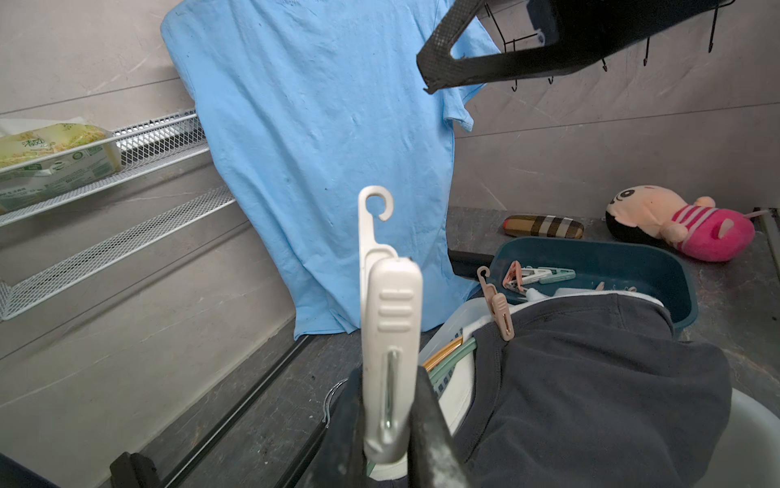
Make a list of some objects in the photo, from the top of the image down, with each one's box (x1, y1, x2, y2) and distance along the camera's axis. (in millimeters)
light blue t-shirt: [162, 0, 481, 338]; 431 mm
white mesh shelf: [0, 111, 209, 227]; 419 mm
pink plush doll: [606, 185, 763, 262]; 474 mm
brown plaid case: [503, 215, 585, 239]; 618 mm
dark teal plastic tray: [488, 237, 698, 334]; 409 mm
beige plastic clothespin: [477, 266, 514, 341]; 274 mm
light green clothespin: [538, 266, 576, 284]; 485 mm
dark gray garment: [455, 294, 731, 488]; 204 mm

